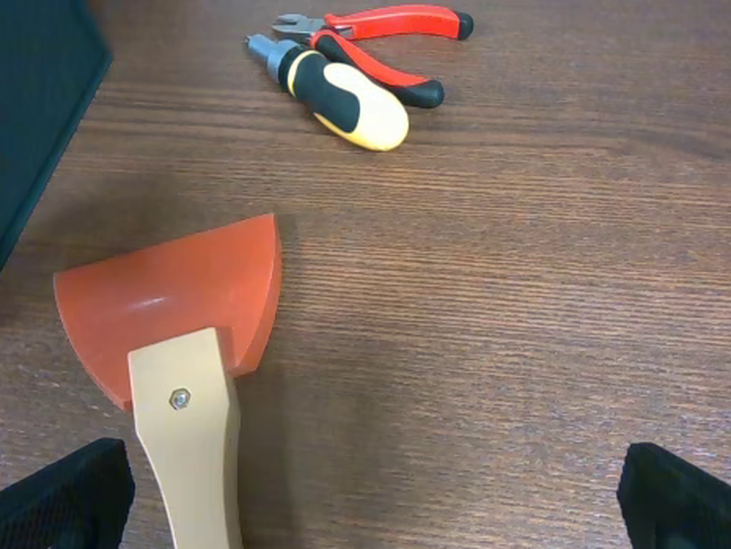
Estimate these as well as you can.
According to the wrist camera, the yellow-black screwdriver sits relative to the claw's center line at two inches up.
Along the tool axis, the yellow-black screwdriver sits beyond the tool tip by seven inches.
Lining my fingers up with the wooden handle at (181, 384) takes a sideways move of three inches left.
The approach depth from the fingertips to the wooden handle at (181, 384) is about three inches.
